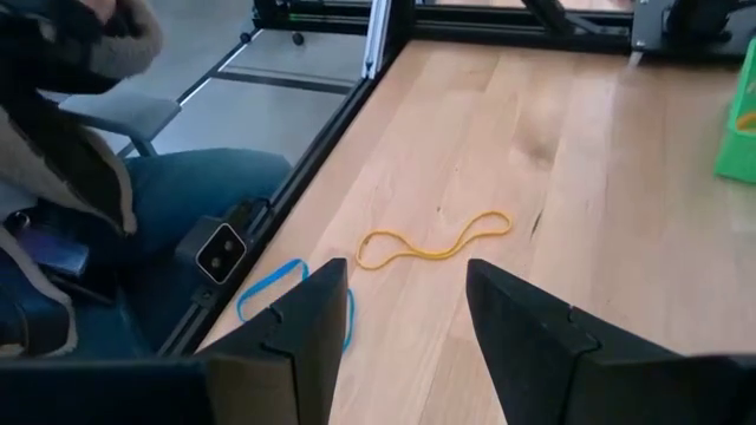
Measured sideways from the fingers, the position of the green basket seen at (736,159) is 29.3 cm to the right.
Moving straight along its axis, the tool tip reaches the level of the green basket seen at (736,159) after 22.1 cm.
